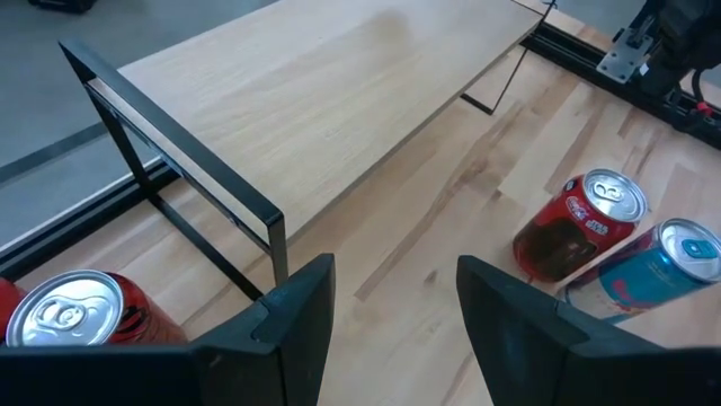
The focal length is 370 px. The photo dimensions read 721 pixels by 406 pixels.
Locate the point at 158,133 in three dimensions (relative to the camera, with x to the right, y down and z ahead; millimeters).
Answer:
(-128, -45, 225)

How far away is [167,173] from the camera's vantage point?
38.5 centimetres

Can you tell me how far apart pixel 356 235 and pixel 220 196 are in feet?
0.65

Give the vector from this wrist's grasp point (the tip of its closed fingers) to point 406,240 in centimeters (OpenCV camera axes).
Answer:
(3.5, 1.8, 28.2)

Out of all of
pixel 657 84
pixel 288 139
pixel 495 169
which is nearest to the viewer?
pixel 288 139

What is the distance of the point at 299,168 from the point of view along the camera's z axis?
0.24m

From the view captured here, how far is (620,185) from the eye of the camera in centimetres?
30.6

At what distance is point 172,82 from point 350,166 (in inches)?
5.97

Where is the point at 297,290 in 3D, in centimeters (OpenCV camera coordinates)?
(-1.4, 1.8, 8.0)

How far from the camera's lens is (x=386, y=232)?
1.293ft

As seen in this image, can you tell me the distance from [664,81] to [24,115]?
2046 millimetres

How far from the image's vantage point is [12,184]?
128.5 cm

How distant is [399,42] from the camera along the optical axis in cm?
34.0

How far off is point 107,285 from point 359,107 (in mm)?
204

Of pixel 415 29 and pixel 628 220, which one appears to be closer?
pixel 628 220

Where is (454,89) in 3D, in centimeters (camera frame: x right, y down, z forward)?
(7.8, -10.0, 31.2)

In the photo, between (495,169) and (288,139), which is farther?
(495,169)

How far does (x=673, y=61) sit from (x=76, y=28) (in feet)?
7.70

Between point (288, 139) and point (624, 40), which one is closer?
point (288, 139)

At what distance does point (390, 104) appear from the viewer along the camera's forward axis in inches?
11.44

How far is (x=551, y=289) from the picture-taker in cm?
38.1

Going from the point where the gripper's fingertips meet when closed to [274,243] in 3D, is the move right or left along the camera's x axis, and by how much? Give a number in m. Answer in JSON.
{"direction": "left", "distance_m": 0.059}

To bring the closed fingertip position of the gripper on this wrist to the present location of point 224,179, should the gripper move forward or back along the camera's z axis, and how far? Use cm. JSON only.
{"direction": "forward", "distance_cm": 8.2}

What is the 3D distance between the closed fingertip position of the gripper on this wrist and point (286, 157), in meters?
0.16

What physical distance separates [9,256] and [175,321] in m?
0.15

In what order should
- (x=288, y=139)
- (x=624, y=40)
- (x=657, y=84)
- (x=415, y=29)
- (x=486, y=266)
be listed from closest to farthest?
(x=486, y=266) < (x=288, y=139) < (x=415, y=29) < (x=657, y=84) < (x=624, y=40)

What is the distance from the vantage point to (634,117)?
0.57 meters
